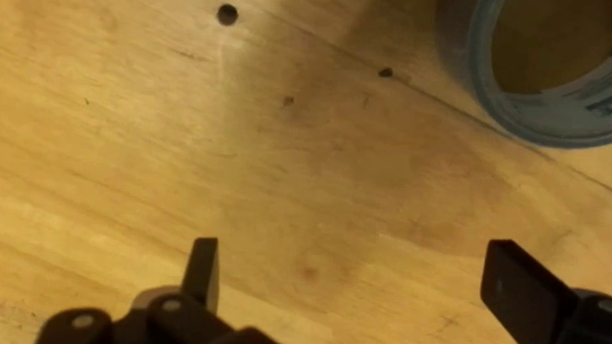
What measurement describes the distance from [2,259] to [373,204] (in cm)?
22.1

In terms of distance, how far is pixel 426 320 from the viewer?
1.011 ft

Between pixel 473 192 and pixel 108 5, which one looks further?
pixel 473 192

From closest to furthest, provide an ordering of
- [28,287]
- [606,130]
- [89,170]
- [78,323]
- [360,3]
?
[78,323] → [606,130] → [360,3] → [89,170] → [28,287]

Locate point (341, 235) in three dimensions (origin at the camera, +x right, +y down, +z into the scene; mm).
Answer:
(19, 35, 279)

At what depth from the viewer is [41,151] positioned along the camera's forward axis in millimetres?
251

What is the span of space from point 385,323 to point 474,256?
0.07 meters

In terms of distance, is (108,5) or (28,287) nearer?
(108,5)

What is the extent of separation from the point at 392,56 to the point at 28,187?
202 millimetres

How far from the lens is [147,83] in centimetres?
23.8

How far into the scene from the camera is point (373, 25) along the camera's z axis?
230 mm

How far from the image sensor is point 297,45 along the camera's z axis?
0.23 meters

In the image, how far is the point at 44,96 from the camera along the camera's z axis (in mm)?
238

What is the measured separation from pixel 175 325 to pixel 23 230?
21.6cm

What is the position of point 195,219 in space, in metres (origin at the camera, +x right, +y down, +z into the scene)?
(-0.062, 0.027, 0.272)

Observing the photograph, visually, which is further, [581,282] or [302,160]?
[581,282]

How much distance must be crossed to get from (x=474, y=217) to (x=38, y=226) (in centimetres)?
24.3

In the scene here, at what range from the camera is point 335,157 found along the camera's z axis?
0.26 m

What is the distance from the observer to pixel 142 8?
22.2 centimetres

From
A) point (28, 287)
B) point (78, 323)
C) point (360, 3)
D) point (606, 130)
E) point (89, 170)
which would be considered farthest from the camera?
point (28, 287)

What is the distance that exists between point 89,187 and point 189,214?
0.06m

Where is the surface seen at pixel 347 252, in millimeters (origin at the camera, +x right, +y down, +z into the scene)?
(23, 46, 285)

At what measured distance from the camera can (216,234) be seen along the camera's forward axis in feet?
0.91
